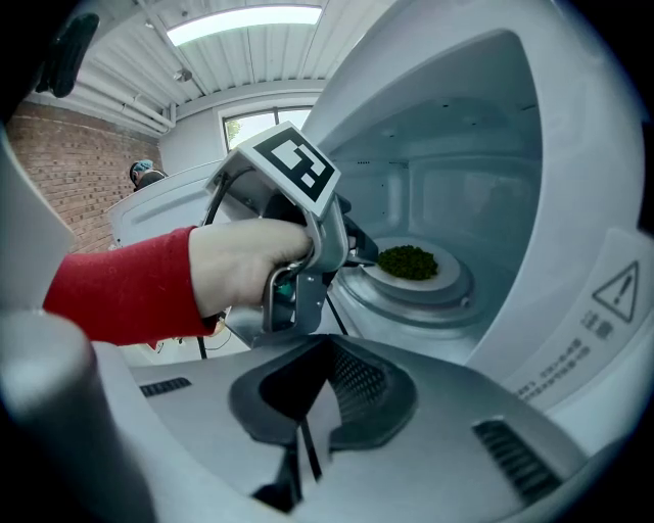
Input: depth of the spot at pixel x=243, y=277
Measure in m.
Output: Close to 0.104m.
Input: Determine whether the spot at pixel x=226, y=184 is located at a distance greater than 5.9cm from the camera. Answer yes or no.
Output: Yes.
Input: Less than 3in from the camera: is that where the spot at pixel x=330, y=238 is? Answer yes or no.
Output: No.
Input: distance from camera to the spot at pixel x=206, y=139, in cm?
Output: The spot at pixel x=206, y=139 sits about 121.4cm away.
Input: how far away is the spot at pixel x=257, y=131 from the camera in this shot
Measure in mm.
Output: I'd estimate 1476mm.
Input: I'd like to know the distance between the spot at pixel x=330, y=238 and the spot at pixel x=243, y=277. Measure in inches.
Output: Estimated: 2.8in.
